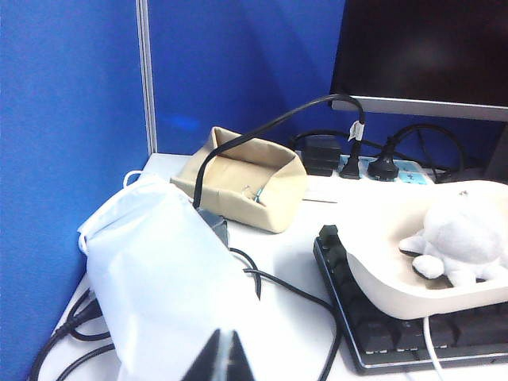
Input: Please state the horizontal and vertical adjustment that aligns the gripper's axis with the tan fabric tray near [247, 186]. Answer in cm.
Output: Shift 0.9 centimeters to the left and 11.8 centimeters down.
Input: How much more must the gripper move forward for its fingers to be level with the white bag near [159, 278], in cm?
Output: About 12.4 centimeters, forward only.
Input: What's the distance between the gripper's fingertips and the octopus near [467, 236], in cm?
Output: About 23.3 centimeters.
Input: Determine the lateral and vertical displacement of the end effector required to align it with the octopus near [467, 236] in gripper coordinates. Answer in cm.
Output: To line the gripper up with the octopus near [467, 236] in its own frame, it should move 15.9 centimeters to the right and 7.8 centimeters down.
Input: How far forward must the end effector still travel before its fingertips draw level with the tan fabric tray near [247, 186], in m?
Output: Still 0.303 meters.
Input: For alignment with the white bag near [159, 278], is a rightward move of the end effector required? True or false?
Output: false
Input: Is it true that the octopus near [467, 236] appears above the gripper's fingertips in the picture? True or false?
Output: True.
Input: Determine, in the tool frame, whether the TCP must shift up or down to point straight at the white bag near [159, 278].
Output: For pointing at the white bag near [159, 278], the required vertical shift in the gripper's own frame is down.
